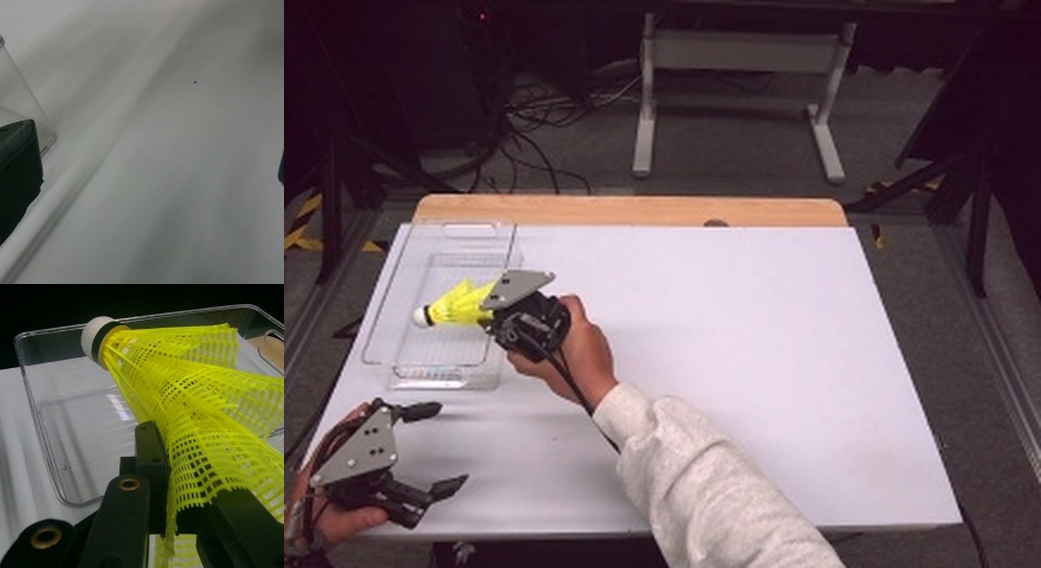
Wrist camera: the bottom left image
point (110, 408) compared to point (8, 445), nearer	point (8, 445)
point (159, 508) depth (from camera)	8 cm
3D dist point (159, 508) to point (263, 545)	3 cm
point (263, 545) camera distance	5 cm
